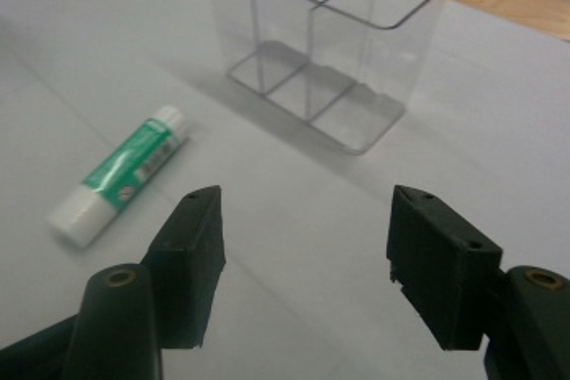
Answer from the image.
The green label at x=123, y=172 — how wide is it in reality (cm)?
2.3 centimeters
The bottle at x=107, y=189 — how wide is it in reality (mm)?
24 millimeters
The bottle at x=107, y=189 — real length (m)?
0.094 meters
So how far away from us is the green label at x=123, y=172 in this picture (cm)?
19.6 centimeters
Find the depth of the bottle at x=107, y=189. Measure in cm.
19.0 centimeters
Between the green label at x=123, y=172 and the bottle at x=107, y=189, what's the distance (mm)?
12 millimeters
